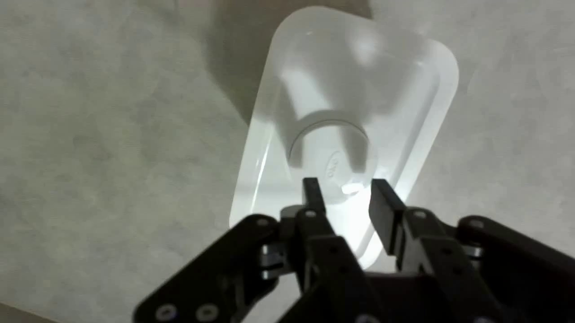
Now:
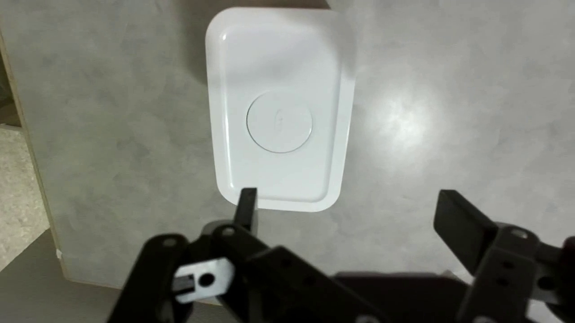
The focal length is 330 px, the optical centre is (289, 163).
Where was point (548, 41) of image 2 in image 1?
[555, 155]
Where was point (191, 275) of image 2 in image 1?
on the gripper
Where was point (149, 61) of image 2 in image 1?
[147, 59]
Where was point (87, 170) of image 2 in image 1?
[26, 160]
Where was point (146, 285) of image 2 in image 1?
on the gripper
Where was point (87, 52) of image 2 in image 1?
[74, 28]
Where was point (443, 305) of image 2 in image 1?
on the gripper
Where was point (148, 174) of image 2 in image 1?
[103, 183]
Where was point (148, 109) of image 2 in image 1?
[128, 111]
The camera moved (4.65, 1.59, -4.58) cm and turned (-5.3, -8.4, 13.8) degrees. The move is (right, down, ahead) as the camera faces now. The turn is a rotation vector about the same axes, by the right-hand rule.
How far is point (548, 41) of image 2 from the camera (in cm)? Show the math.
Match in image 1: (555, 155)
Lens distortion: small
Corrected for the turn = (555, 155) rotated by (5.3, 8.4, -13.8) degrees = (636, 41)
Parallax in x = 636 − 548 = 88 px
Pixels from centre = 636 − 289 = 347 px
Depth = (focal length × move right − pixels from centre × move ahead) ÷ parallax = (330 × 4.65 − 347 × (-4.58)) ÷ 88 = (1534.5 − (-1589.26)) ÷ 88 = 3123.76 ÷ 88 = 35.5 cm
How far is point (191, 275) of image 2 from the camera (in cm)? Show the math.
Match in image 1: it moves with the camera, so can't triangulate
Depth ≈ 10.9 cm
